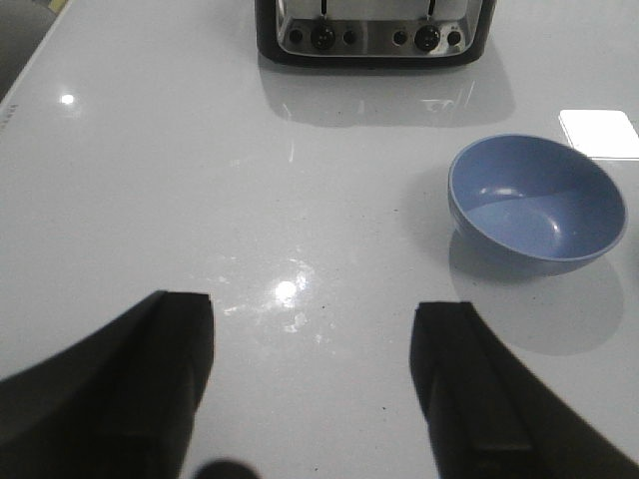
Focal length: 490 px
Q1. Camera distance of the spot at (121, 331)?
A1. That's 9.1 centimeters.

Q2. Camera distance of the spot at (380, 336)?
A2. That's 36.8 centimeters.

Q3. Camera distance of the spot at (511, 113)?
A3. That's 54.3 centimeters.

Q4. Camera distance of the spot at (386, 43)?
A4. That's 55.0 centimeters.

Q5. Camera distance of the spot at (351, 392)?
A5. That's 34.1 centimeters.

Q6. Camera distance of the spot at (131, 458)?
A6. That's 7.3 centimeters.

